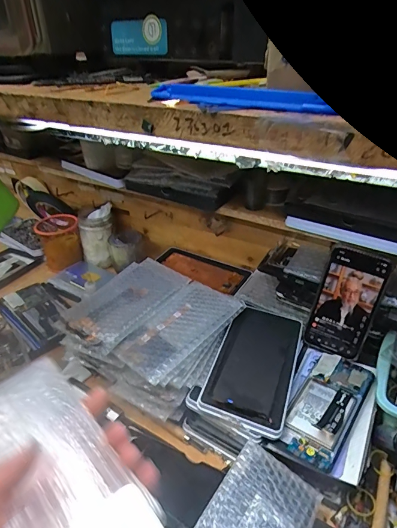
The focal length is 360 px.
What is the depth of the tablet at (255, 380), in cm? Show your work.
Opposite edges: (274, 314), (238, 421)
True size across the line of sight ≈ 14.9 cm
Size in pixels = √((274 - 238)² + (421 - 314)²) = 113 px
Depth = focal length · true size / size in pixels = 360 · 14.9 / 113 = 47.5 cm
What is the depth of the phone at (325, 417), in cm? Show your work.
Opposite edges: (343, 359), (299, 458)
True size across the line of sight ≈ 13.2 cm
Size in pixels = √((343 - 299)² + (458 - 359)²) = 108 px
Depth = focal length · true size / size in pixels = 360 · 13.2 / 108 = 44.0 cm
